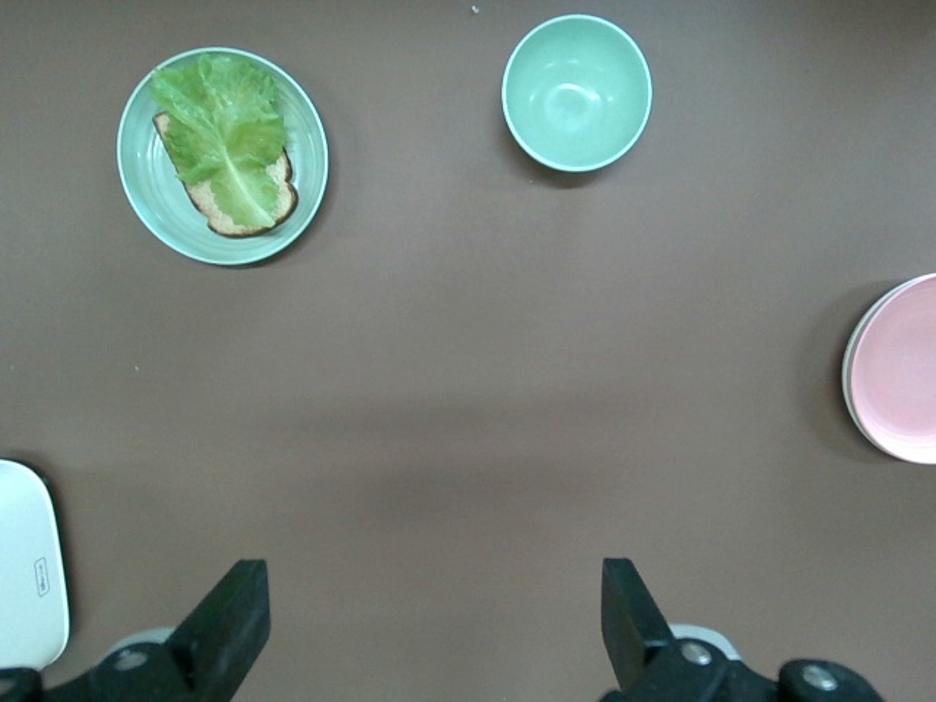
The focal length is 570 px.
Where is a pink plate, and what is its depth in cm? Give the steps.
Pixel: (895, 369)
Edge pixels: (888, 291), (888, 454)
Apparent size = 454 - 291 = 163 px
Actual size ≈ 16.5 cm
Depth = focal length × actual size / apparent size = 570 × 16.5 / 163 = 57.7 cm
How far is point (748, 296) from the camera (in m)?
0.58
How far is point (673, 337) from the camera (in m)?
0.59
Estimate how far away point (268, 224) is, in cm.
51.7
